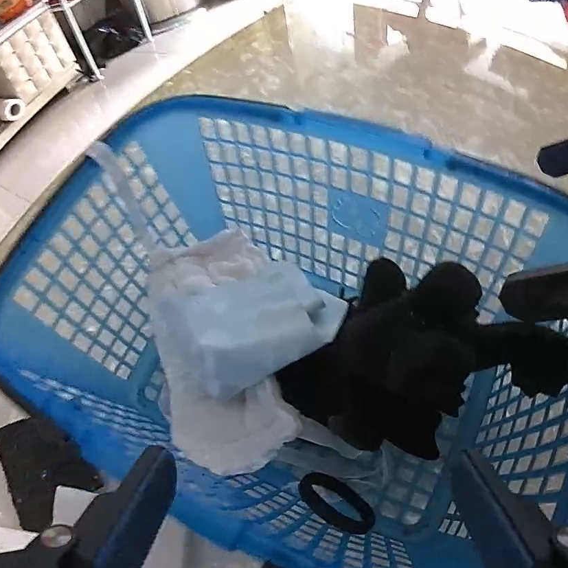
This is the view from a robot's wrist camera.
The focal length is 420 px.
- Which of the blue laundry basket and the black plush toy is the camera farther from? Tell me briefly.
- The blue laundry basket is further away.
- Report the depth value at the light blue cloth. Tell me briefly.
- The camera is 199 mm from the light blue cloth.
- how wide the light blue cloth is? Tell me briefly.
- The light blue cloth: about 77 mm.
